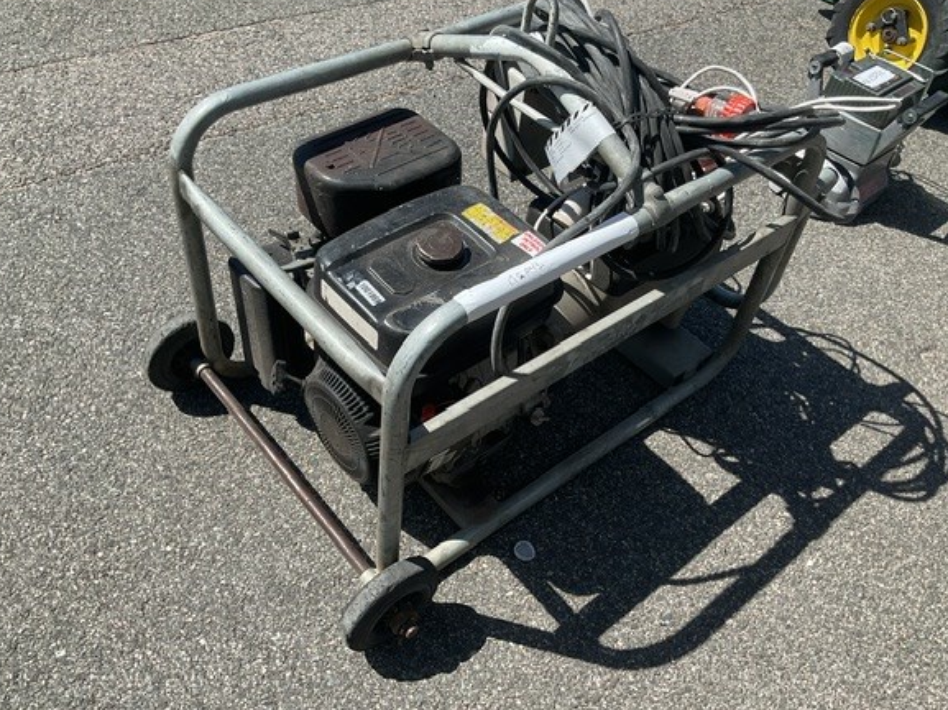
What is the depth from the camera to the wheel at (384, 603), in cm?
131.0
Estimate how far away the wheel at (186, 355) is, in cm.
161.5
